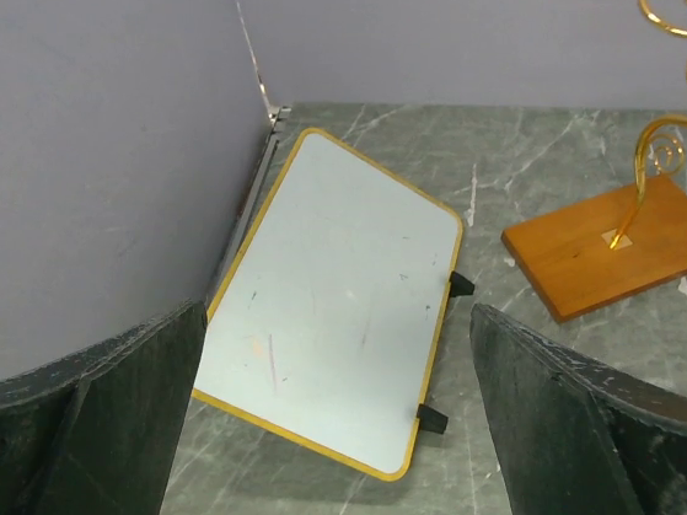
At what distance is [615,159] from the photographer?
613mm

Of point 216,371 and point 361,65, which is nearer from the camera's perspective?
point 216,371

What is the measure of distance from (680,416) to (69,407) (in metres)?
0.098

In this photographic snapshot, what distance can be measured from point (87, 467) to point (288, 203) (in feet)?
1.255

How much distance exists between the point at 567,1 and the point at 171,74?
0.459m

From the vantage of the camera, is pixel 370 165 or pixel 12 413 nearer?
pixel 12 413

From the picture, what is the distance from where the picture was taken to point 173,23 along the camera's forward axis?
486mm

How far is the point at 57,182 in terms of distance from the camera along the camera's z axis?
13.92 inches

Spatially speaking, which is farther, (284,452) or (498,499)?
(284,452)

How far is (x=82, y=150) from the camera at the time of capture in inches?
14.79

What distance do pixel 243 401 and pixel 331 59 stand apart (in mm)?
499

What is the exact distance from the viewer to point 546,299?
50.2 centimetres

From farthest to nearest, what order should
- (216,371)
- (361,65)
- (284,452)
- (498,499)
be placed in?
1. (361,65)
2. (284,452)
3. (498,499)
4. (216,371)

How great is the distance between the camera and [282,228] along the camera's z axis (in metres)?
0.446

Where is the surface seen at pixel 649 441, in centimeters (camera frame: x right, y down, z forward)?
(4.1, 2.5, 6.4)

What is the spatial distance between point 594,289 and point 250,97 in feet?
1.678

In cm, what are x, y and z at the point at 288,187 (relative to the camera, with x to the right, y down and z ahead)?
(-5.4, -6.8, 46.5)

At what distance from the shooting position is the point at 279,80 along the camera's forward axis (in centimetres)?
72.2

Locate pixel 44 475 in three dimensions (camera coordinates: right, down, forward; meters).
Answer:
(-0.047, 0.034, 0.075)

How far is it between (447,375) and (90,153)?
0.382m

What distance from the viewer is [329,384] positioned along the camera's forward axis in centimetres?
41.0

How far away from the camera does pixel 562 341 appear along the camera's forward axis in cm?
48.9

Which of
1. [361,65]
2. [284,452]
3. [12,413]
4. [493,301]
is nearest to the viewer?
[12,413]
